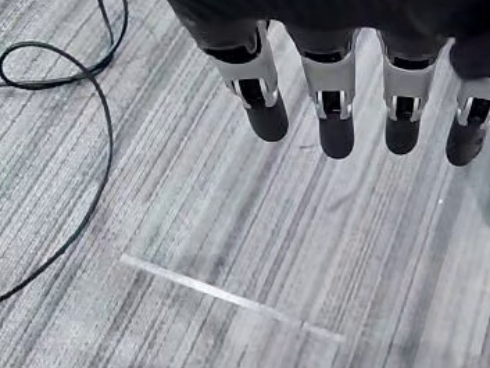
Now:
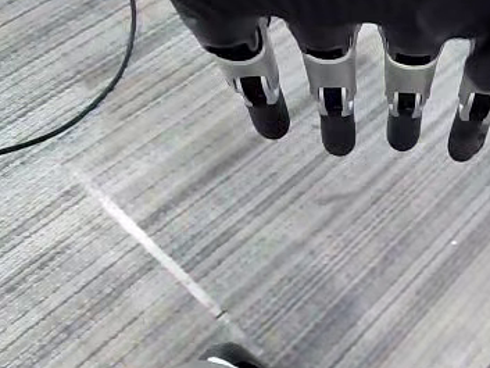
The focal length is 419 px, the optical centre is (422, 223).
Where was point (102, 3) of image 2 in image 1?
[68, 101]
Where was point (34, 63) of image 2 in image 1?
[40, 180]
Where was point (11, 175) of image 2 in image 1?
[80, 283]
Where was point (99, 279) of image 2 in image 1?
[201, 336]
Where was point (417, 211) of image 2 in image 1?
[408, 190]
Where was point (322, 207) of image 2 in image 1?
[335, 212]
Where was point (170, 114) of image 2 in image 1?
[182, 183]
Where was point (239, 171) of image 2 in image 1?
[262, 209]
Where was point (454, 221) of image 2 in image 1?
[437, 187]
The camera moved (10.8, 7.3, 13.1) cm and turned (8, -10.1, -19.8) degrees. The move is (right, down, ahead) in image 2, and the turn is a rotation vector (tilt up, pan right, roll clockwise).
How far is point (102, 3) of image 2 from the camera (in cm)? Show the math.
Match in image 1: (68, 101)
Lens distortion: small
Without the rotation = (68, 101) rotated by (-8, 10.1, 19.8) degrees = (231, 87)
Shift in x = 231 - 102 = 129 px
Pixels from centre = 231 - 422 = -191 px
Depth = (focal length * move right - pixels from centre * move ahead) / shift = (419 * 10.8 - (-191) * 13.1) / 129 = (4525.2 - (-2502.1)) / 129 = 7027.3 / 129 = 54.5 cm
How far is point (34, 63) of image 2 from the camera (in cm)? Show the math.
Match in image 1: (40, 180)
Lens distortion: small
Without the rotation = (40, 180) rotated by (-8, 10.1, 19.8) degrees = (184, 142)
Shift in x = 184 - 34 = 150 px
Pixels from centre = 184 - 422 = -238 px
Depth = (focal length * move right - pixels from centre * move ahead) / shift = (419 * 10.8 - (-238) * 13.1) / 150 = (4525.2 - (-3117.8)) / 150 = 7643 / 150 = 51.0 cm
